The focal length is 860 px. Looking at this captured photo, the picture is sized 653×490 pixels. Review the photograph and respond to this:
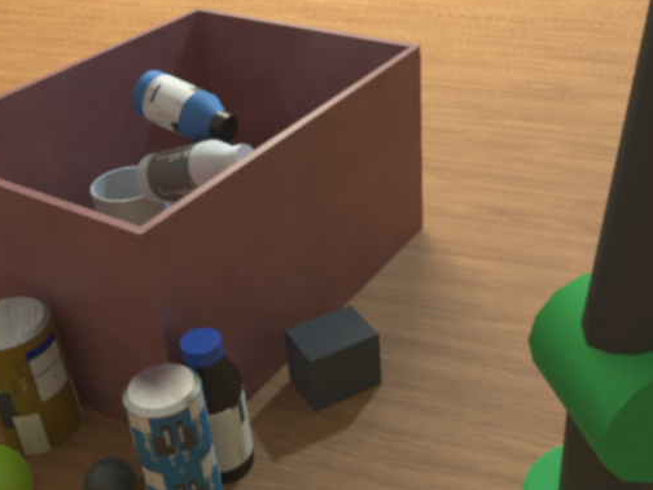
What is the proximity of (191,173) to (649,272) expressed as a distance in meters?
0.48

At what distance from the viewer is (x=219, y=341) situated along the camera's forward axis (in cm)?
63.7

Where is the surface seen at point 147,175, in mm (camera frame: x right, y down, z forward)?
(-178, -69, 860)

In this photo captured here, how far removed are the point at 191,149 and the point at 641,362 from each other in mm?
492

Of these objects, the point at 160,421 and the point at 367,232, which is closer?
the point at 160,421

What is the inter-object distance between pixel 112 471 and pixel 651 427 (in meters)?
0.40

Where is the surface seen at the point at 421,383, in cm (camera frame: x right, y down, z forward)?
(8.6, 12.4, 76.9)

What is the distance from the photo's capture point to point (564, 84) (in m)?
1.29

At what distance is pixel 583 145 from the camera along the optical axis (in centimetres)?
112.6

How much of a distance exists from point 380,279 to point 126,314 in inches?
12.75

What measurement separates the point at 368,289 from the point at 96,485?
34.8 cm

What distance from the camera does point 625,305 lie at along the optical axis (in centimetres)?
47.8

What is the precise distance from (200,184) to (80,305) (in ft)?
0.61

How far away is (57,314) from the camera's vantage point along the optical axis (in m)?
0.72

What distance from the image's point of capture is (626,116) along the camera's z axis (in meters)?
0.45

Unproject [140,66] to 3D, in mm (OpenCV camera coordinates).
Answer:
(-205, -197, 955)

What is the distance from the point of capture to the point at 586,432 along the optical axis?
0.51m

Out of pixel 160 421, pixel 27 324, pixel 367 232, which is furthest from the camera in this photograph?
pixel 367 232

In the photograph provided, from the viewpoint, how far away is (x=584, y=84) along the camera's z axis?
4.232 ft

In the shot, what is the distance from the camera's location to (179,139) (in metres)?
1.04

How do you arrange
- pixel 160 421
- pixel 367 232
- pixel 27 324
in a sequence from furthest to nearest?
pixel 367 232 > pixel 27 324 > pixel 160 421
